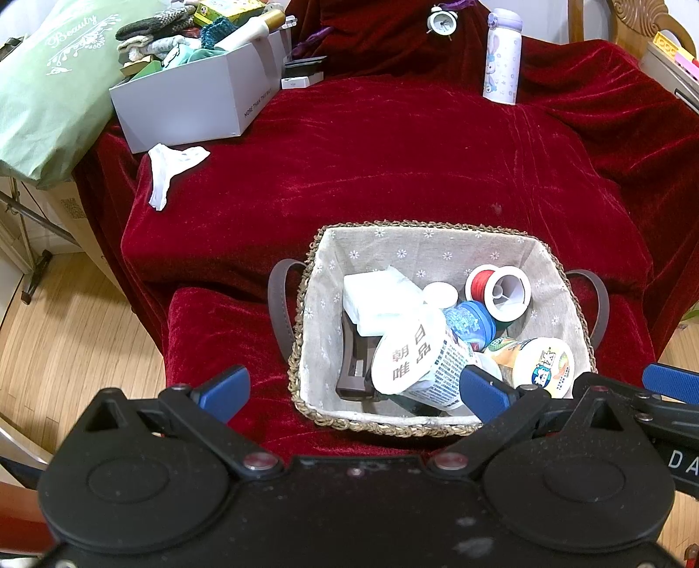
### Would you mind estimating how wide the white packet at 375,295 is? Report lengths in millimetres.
Approximately 61mm.

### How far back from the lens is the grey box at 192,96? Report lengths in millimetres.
Depth: 326mm.

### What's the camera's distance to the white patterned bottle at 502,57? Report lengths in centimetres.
The white patterned bottle at 502,57 sits about 42.8cm away.

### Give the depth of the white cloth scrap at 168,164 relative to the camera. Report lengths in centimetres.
Approximately 34.6cm.

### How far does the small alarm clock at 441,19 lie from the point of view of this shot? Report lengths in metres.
That's 0.429m.

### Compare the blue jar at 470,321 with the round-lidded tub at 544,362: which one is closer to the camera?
The round-lidded tub, I think.

